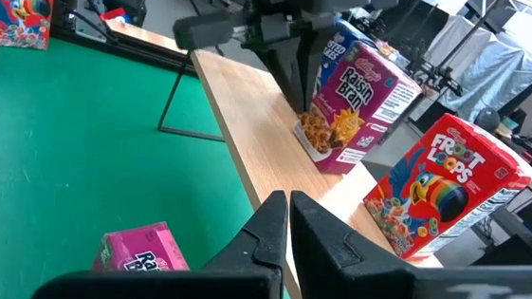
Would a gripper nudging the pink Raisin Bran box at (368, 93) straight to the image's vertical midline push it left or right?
Left
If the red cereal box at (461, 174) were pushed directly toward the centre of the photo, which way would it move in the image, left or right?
Left
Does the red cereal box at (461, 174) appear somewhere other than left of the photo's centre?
Yes
